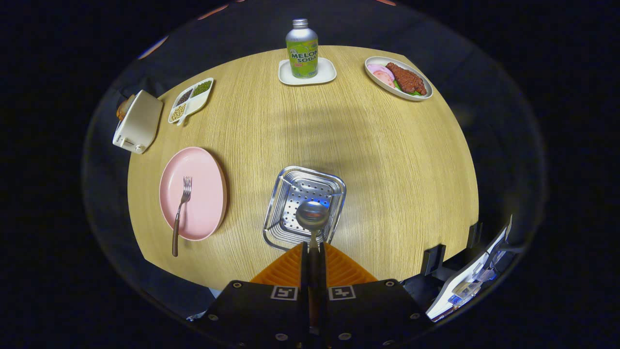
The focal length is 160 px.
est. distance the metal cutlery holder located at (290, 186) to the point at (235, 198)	0.110 m.
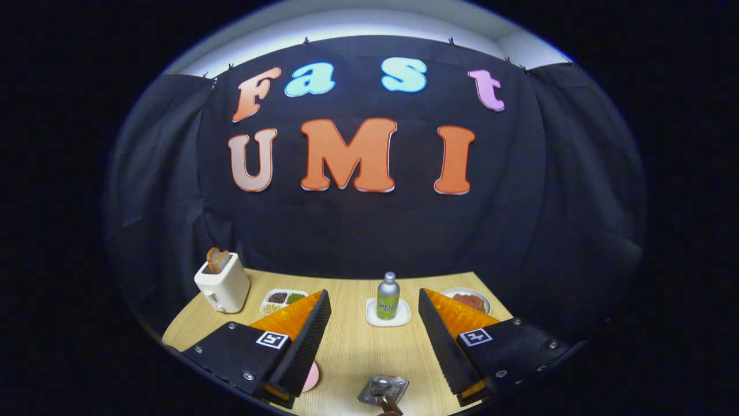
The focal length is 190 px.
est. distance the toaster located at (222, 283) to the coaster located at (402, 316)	0.557 m.
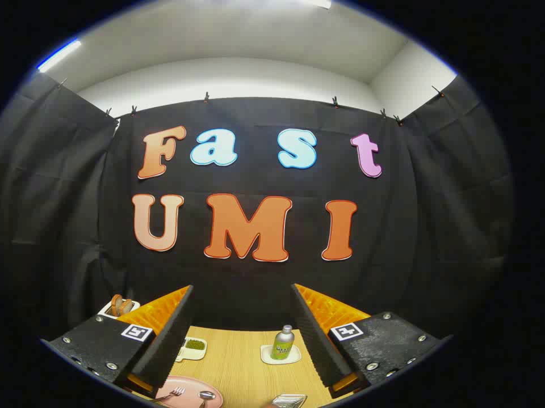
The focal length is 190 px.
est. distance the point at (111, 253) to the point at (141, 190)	0.430 m.
